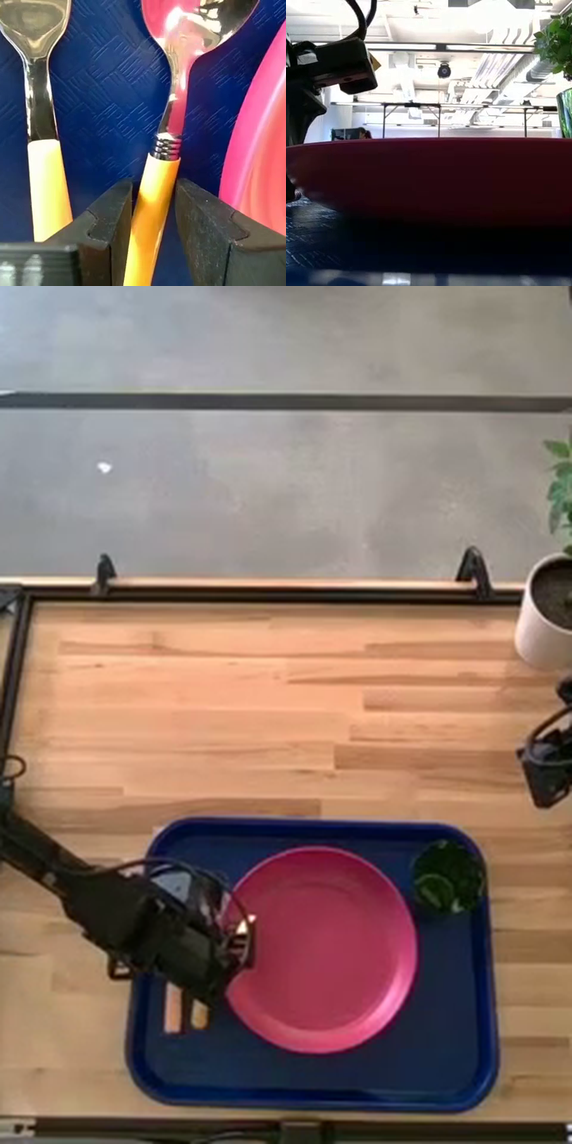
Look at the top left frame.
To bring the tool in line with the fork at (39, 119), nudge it left.
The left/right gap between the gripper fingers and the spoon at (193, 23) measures 1.1 centimeters to the right.
